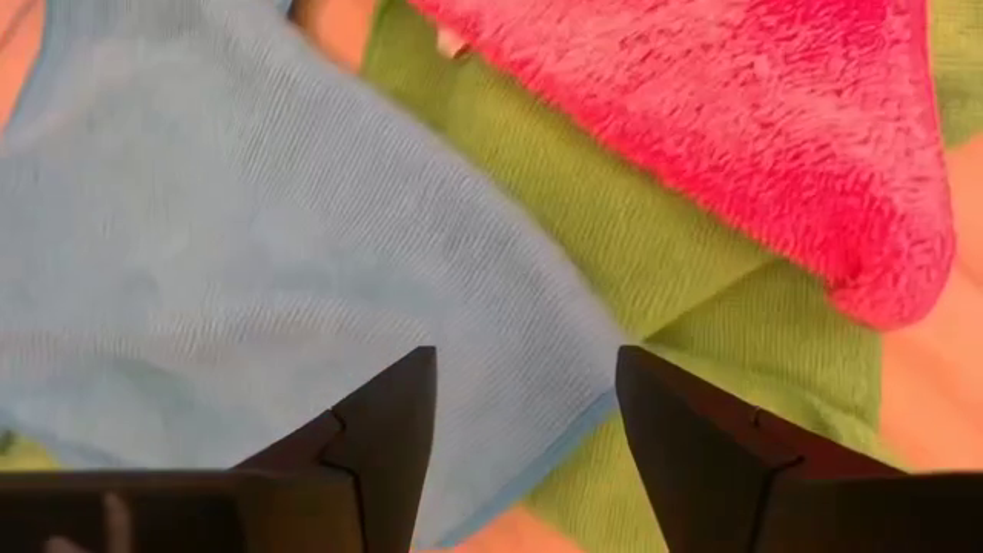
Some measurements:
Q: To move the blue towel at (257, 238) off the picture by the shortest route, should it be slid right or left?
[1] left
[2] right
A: 1
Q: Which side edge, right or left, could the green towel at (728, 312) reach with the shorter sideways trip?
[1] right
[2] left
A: 1
